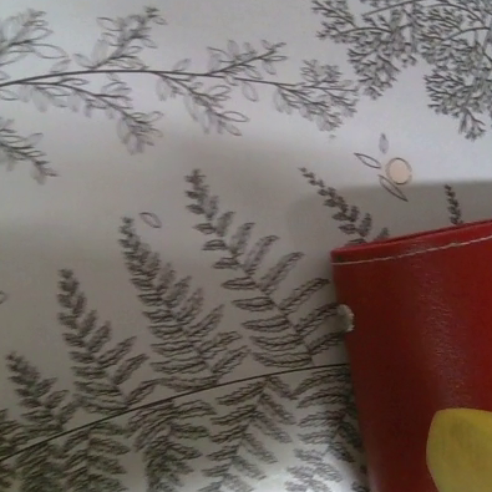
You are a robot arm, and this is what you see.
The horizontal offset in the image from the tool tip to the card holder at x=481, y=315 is 5.9 cm to the right.
